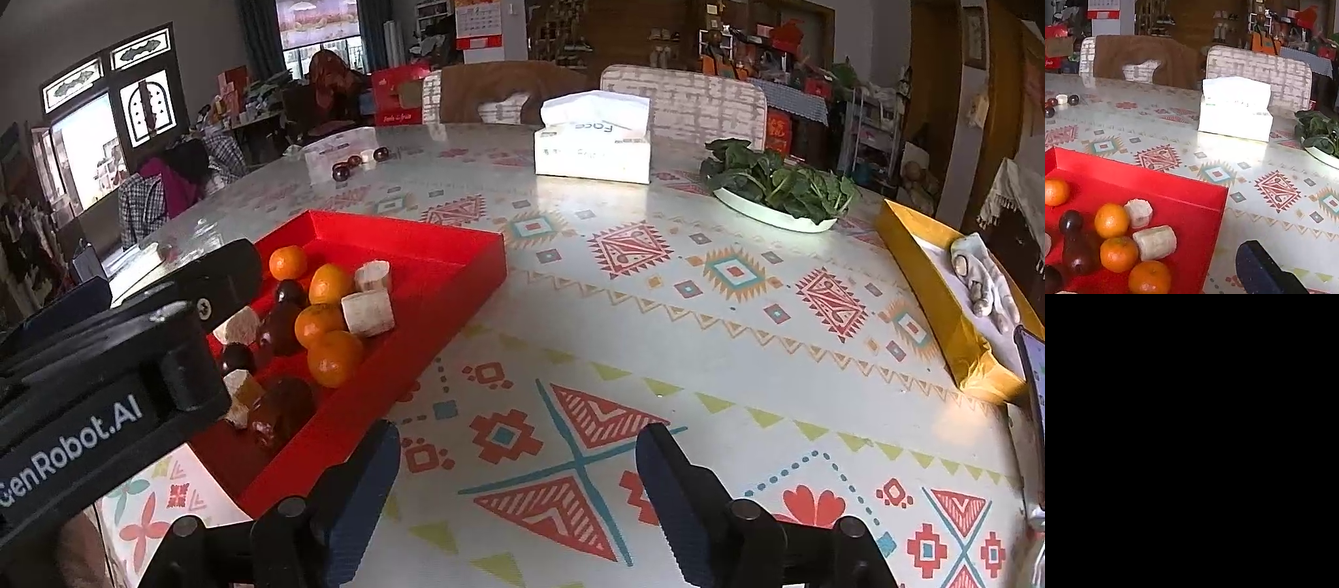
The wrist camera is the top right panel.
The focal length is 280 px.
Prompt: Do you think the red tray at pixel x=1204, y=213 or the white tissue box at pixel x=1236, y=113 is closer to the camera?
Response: The red tray.

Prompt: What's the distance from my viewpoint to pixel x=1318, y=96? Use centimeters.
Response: 340 cm.

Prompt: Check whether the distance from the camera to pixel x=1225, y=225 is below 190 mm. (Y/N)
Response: N.

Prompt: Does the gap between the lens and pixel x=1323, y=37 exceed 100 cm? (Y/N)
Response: Y.

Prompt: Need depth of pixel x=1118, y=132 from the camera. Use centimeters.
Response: 48 cm.

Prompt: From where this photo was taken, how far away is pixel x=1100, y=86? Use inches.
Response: 30 in.

